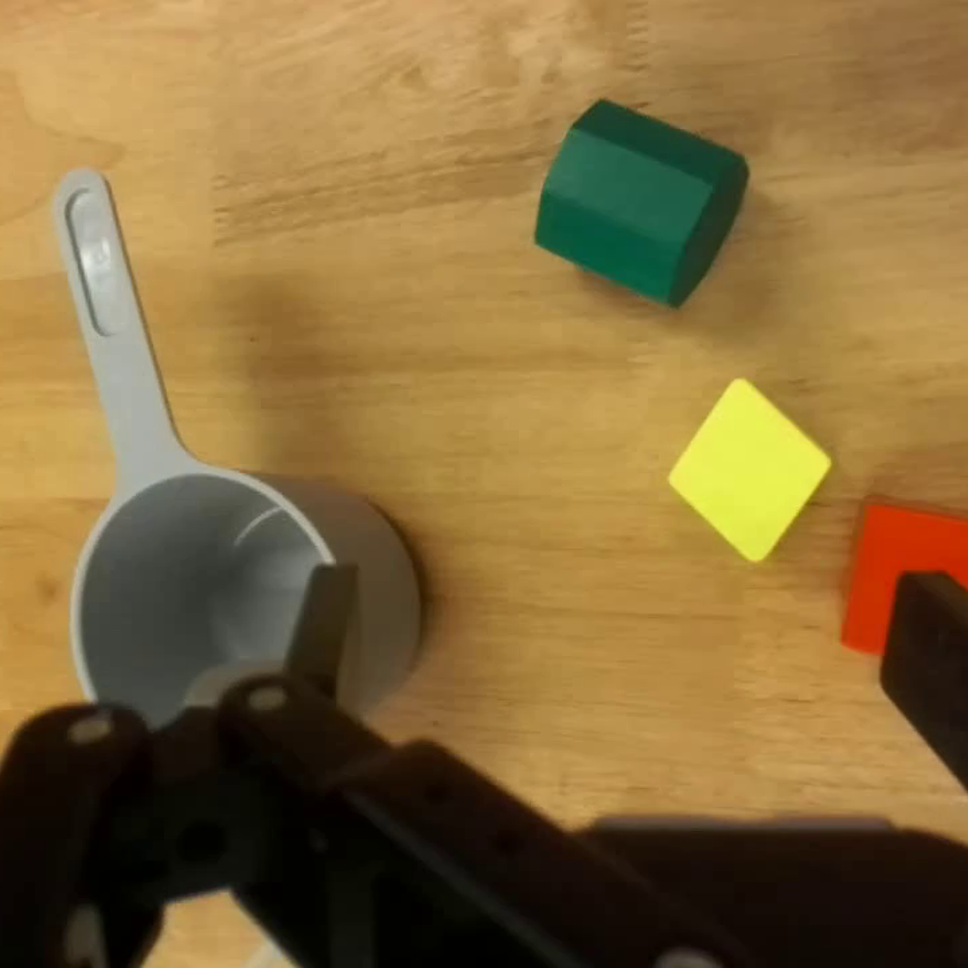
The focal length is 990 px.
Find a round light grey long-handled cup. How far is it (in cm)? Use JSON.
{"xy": [214, 535], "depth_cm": 29.6}
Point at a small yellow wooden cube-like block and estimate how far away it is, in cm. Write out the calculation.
Pixel: (752, 468)
Endpoints: (702, 426), (796, 515)
Apparent span = sqrt((796 - 702)^2 + (515 - 426)^2) = 129 px
Physical span ≈ 2.8 cm
Depth = focal length * physical span / apparent span = 990 * 2.8 / 129 = 21.5 cm
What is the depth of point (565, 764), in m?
0.275
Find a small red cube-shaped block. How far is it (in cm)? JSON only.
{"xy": [913, 539], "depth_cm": 20.8}
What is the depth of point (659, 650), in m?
0.263
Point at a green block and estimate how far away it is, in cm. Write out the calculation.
Pixel: (644, 183)
Endpoints: (605, 276), (673, 126)
Apparent span = sqrt((673 - 605)^2 + (276 - 126)^2) = 165 px
Physical span ≈ 3.6 cm
Depth = focal length * physical span / apparent span = 990 * 3.6 / 165 = 21.6 cm
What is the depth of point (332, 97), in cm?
29.0
